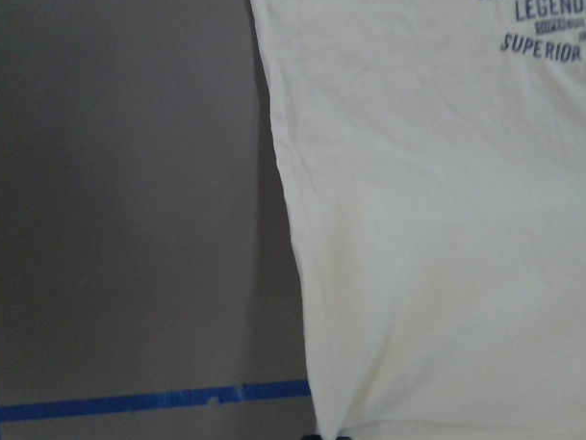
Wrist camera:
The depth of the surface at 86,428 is 273 mm.
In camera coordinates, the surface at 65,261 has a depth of 268 mm.
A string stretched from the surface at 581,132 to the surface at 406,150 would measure 115 mm.
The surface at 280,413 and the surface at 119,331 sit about 109 mm from each other.
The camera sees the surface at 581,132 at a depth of 280 mm.
